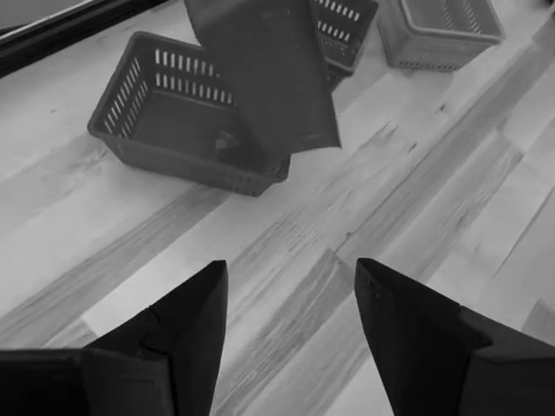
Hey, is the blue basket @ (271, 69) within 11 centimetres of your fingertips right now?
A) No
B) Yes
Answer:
A
